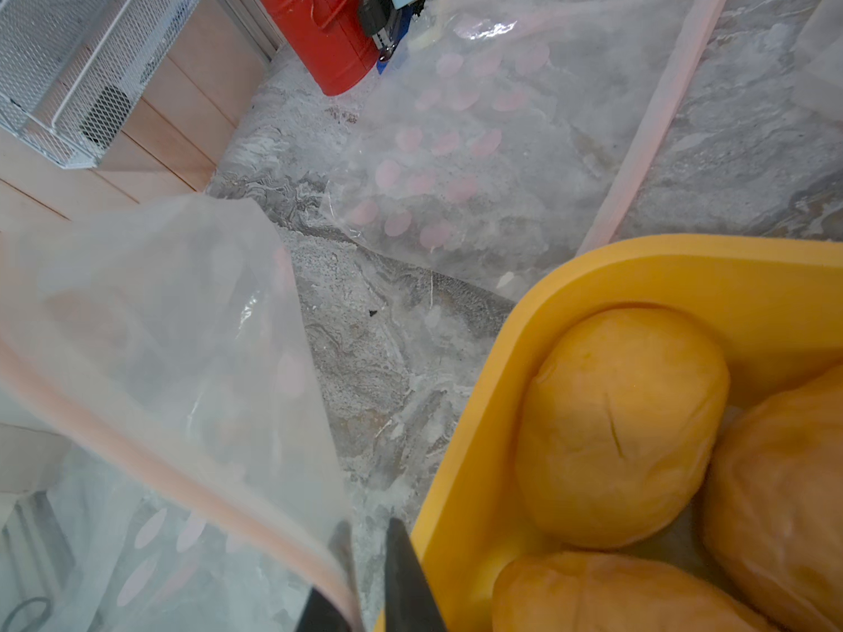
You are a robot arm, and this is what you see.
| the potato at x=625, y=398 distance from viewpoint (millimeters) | 124 |
